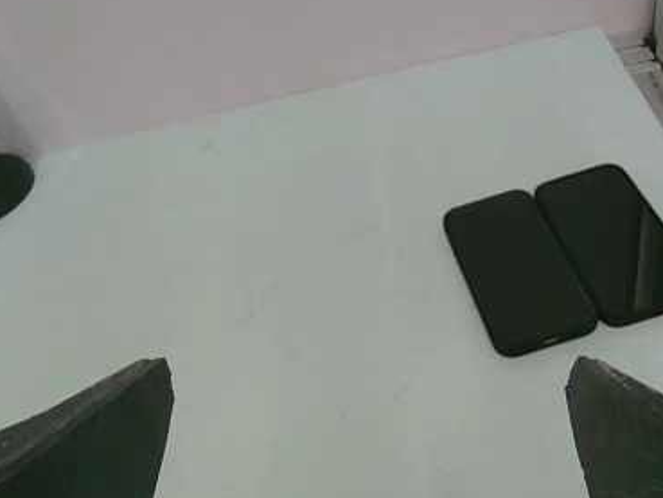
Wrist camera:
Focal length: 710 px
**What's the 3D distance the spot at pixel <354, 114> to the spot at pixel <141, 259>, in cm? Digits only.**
25.1

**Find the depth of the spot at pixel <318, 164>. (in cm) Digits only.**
66.8

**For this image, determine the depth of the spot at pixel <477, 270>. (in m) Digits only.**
0.518

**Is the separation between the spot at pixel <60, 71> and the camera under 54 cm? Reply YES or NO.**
NO.

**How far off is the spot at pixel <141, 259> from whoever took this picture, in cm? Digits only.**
63.6

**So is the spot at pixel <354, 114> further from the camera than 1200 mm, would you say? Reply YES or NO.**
NO.

